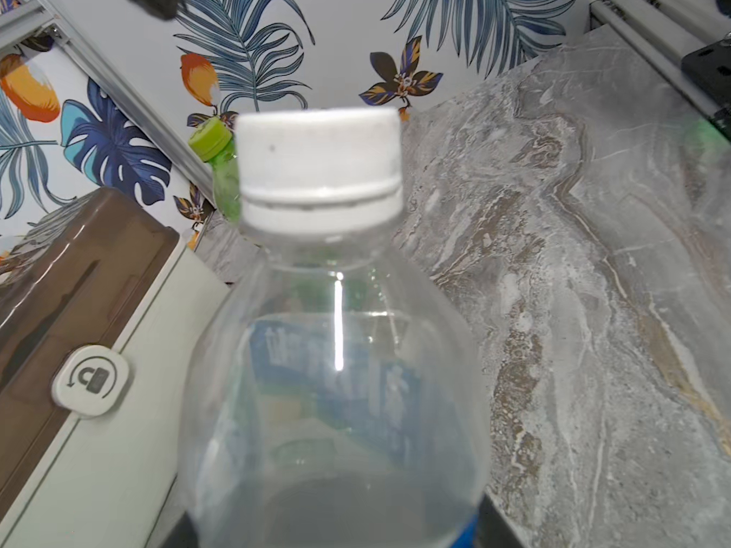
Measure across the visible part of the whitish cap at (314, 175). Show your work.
Physical size ~ 3.1 cm
Edges: (238, 180), (402, 171)
Apparent size = sqrt((402 - 238)**2 + (180 - 171)**2) = 164 px
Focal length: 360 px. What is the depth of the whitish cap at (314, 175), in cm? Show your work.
Distance from the camera = focal length * physical size / apparent size = 360 * 3.1 / 164 = 6.8 cm
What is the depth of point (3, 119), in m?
0.522
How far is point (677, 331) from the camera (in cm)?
23.7
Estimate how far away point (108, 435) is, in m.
0.318
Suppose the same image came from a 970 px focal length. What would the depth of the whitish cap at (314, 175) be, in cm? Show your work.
Distance from the camera = focal length * physical size / apparent size = 970 * 3.1 / 164 = 18.3 cm
